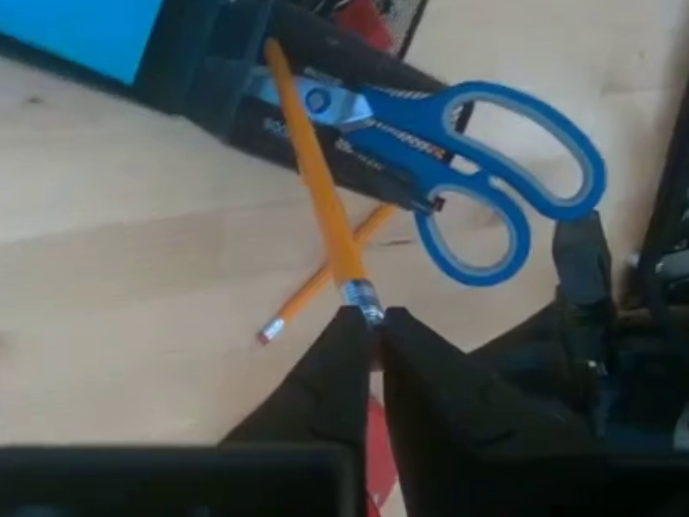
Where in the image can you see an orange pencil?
(307, 152)

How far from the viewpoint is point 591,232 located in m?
0.284

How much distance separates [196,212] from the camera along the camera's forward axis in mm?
292

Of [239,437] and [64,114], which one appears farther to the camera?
[64,114]

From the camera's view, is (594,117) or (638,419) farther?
(594,117)

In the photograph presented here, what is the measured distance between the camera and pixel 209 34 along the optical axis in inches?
8.65

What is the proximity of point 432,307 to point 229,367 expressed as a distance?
0.159 metres

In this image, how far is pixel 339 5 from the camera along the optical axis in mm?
285

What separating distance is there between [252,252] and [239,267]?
0.012m

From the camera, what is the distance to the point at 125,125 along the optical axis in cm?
25.7

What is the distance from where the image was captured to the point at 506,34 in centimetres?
35.1

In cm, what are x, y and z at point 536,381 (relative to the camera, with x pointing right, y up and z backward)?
(11.2, -7.2, -33.0)

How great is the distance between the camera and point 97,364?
0.298m

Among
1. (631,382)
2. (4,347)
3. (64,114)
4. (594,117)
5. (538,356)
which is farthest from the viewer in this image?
(594,117)

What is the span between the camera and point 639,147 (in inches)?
18.33

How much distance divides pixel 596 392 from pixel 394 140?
0.183 meters

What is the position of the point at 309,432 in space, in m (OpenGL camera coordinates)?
(-0.004, -0.020, -0.062)

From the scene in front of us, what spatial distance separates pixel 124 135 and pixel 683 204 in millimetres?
471
